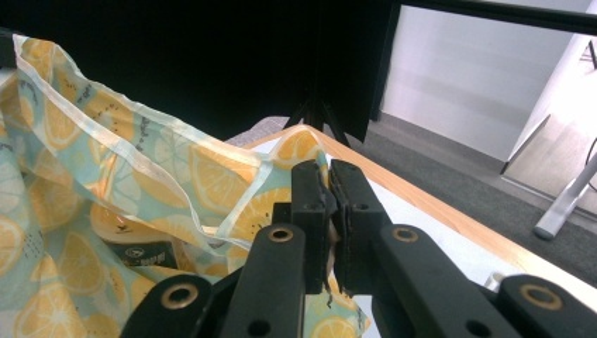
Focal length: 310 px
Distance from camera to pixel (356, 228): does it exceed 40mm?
Yes
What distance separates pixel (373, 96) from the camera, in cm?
132.3cm
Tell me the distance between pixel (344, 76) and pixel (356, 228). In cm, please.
137.3cm
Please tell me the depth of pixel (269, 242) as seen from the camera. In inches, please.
2.7in
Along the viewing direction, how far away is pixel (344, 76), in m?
1.368m
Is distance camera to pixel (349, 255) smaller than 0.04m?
No
